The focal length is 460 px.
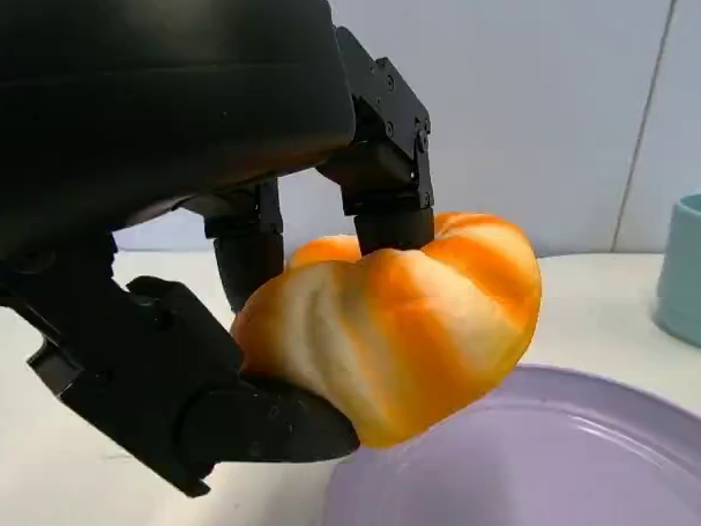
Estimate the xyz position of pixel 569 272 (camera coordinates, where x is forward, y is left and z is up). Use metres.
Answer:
(0.425, -0.208, -0.009)

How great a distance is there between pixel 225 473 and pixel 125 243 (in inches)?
14.30

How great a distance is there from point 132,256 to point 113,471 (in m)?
0.313

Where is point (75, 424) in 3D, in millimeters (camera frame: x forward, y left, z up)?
(281, 169, -100)

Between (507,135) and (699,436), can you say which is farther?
(507,135)

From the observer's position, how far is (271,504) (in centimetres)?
22.5

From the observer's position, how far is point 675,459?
8.46 inches

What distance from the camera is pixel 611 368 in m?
0.298

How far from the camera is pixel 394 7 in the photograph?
379 millimetres

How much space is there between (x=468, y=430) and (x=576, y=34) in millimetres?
340

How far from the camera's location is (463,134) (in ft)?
1.391

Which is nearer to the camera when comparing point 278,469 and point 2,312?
point 278,469

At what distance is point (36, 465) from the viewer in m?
0.253

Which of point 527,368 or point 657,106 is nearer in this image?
point 527,368

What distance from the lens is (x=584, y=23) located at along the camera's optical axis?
37.3 cm

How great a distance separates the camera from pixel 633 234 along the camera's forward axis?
0.458m

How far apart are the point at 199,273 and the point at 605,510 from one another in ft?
1.266
